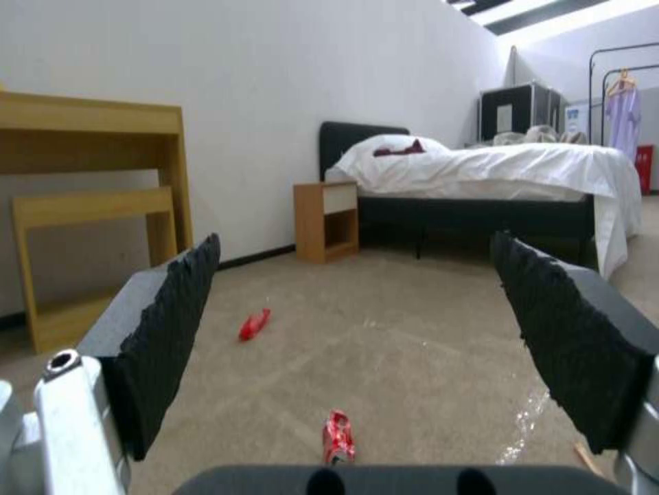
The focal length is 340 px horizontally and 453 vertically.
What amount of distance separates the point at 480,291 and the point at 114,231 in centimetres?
208.4

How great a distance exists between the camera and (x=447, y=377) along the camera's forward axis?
1.065m

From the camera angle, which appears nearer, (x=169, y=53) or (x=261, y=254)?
(x=169, y=53)

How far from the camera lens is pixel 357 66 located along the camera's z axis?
328.7 cm

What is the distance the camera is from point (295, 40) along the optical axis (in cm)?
276.6

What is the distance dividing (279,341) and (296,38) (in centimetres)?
212.8

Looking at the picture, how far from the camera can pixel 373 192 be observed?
2.598 meters

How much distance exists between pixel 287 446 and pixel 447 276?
1430mm

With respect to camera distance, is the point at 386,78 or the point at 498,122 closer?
the point at 386,78

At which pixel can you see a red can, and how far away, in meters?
(338, 434), 0.791 meters

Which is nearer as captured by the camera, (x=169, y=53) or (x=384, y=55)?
(x=169, y=53)

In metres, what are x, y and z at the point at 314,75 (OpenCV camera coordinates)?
(-0.130, -1.148, 2.927)

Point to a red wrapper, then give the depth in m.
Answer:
(253, 322), 1.437 m

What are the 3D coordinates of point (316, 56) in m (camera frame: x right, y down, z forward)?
(-0.112, -1.278, 2.932)

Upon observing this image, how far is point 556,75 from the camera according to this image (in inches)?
208.40

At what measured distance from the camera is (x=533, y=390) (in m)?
0.985

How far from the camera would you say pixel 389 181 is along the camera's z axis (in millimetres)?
2489

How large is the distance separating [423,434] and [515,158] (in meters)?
1.502

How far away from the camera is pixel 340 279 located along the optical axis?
6.781 ft
